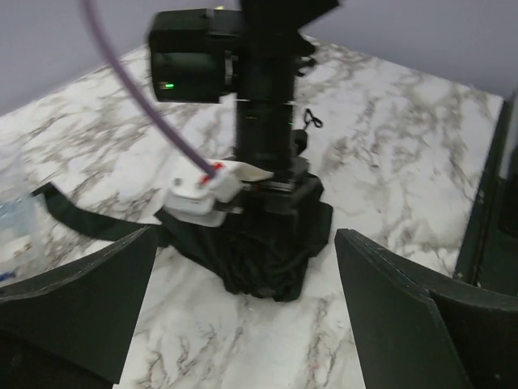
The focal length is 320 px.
**Question:** If the umbrella located at <259, 244> were shoved straight away from the black strap located at <74, 212>, which way would it slide in the camera's view, right or left?
**Answer:** right

**Question:** Suppose the black strap located at <74, 212> is moved to where the umbrella located at <259, 244> now sits. Which way does it go in the image, left or right?
**Answer:** right

